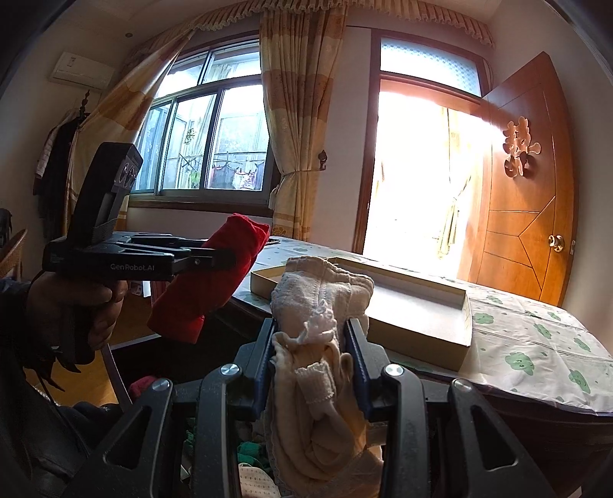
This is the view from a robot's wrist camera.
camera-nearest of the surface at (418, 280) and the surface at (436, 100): the surface at (418, 280)
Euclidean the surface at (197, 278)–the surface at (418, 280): 366 mm
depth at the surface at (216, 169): 1528 mm
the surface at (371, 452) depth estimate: 74 mm
